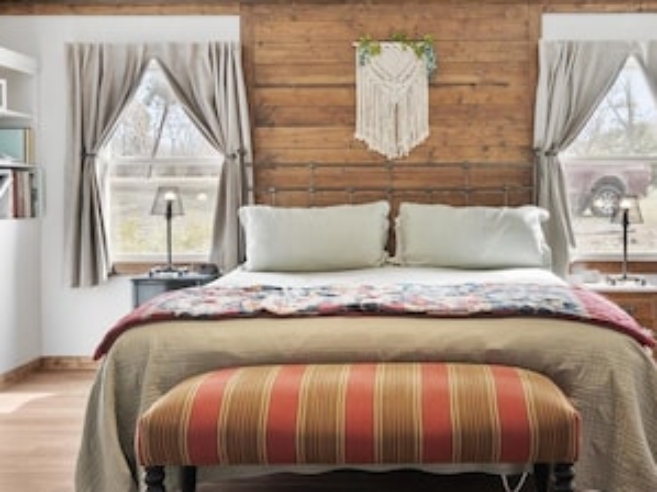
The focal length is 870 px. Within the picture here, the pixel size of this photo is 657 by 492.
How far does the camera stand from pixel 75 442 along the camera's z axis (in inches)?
168

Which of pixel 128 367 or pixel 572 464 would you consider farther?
pixel 128 367

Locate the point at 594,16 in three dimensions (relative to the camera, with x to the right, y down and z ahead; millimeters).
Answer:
(1728, -1495, 5464)

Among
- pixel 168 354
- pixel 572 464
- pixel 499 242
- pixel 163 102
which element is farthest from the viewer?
pixel 163 102

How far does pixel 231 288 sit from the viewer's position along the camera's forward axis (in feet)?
12.8

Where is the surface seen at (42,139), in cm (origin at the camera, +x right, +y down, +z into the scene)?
(-183, -70, 590)

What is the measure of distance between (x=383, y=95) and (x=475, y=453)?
3.35 m

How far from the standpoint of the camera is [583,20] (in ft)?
18.0

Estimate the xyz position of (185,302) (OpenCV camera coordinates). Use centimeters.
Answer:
(-54, 21, 345)

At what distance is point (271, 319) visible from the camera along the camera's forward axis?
10.5 ft

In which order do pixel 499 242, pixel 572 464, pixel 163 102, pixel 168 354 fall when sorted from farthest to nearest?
pixel 163 102, pixel 499 242, pixel 168 354, pixel 572 464

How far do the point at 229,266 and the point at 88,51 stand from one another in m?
1.65

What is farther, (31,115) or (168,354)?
(31,115)

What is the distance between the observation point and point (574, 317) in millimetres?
3003

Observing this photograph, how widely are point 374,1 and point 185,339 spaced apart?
3.19 meters

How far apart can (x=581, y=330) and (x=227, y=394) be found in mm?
1211

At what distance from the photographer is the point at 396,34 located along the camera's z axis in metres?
5.53

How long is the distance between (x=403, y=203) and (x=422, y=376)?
2815 mm

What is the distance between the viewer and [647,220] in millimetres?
5517

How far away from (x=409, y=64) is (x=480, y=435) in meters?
3.40

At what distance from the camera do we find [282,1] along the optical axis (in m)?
5.65

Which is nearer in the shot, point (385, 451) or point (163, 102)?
point (385, 451)

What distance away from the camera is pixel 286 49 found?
5.67m
